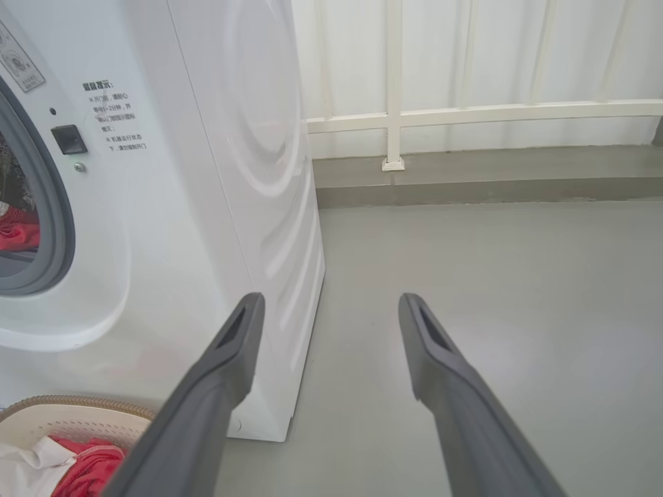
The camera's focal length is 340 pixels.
### Of the two, the machine at (264, 276) and the white railing at (500, 110), which one is farther back? Format: JSON
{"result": "white railing"}

### Work out how far the spot at pixel (190, 277) is from the camera's viewpoint. I need it in centimetres. Format: JSON
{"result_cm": 30.9}

### What is the depth value of the spot at pixel (242, 431), in centimetres? Format: JSON
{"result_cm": 48.2}

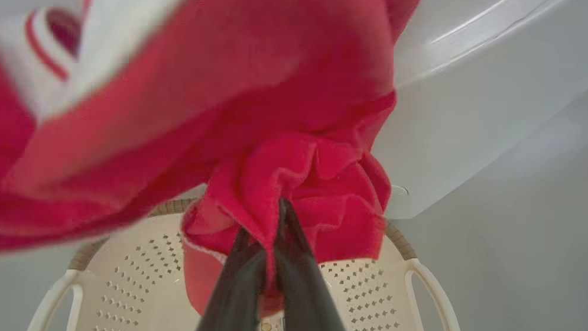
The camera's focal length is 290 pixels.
### Of the two, the spot at pixel (26, 278) and the spot at pixel (477, 25), which one is farther back? Format: JSON
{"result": "spot at pixel (26, 278)"}

### Work out how far the spot at pixel (42, 279) is from the camera's viewpoint. I need it in centimetres. Format: JSON
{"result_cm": 31.6}

### What is the depth value of the spot at pixel (442, 62), in centimetres? Format: JSON
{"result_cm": 20.0}

